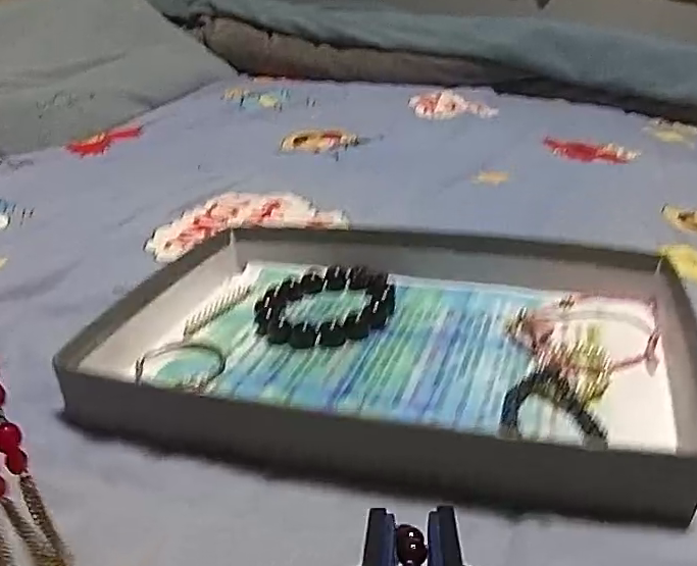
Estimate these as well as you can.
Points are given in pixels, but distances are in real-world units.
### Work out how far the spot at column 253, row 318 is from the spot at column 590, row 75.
97.1 cm

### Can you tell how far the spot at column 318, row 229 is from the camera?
41.7 cm

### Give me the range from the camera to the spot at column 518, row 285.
38.0 cm

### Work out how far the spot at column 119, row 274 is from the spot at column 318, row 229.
15.2 cm

